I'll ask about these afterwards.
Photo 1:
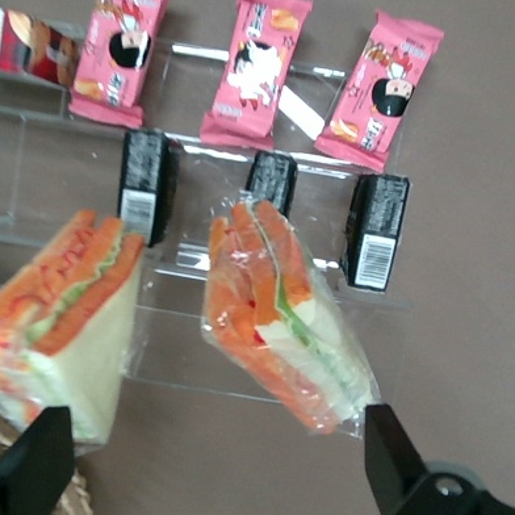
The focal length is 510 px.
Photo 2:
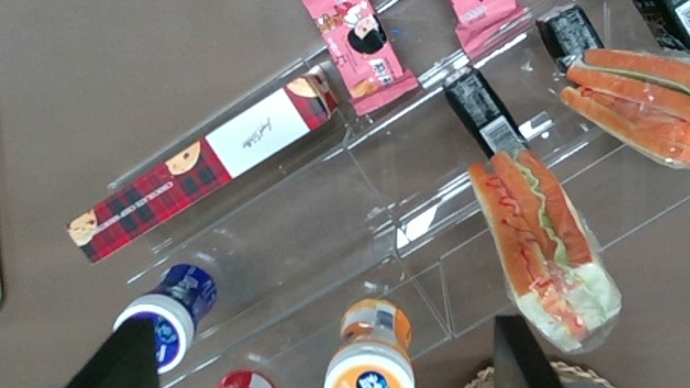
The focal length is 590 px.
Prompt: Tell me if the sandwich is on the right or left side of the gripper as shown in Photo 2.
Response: right

